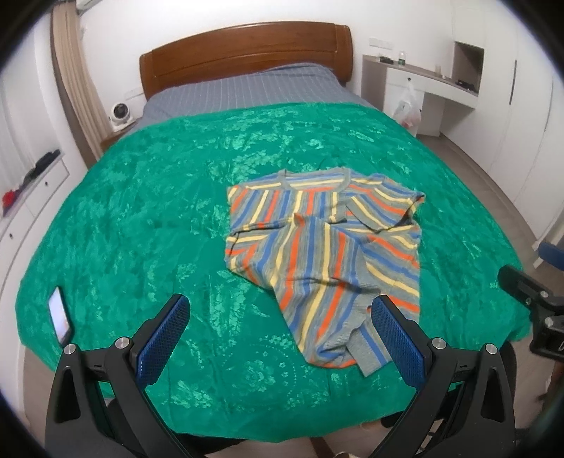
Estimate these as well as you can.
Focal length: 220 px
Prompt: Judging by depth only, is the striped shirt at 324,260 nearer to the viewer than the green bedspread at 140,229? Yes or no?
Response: yes

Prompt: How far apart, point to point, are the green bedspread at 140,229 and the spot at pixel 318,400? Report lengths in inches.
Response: 19.3 in

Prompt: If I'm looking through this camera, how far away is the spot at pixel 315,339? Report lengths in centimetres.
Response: 26.7 cm

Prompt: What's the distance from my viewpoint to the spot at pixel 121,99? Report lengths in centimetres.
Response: 139.9 cm

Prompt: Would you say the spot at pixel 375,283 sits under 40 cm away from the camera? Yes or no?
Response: yes

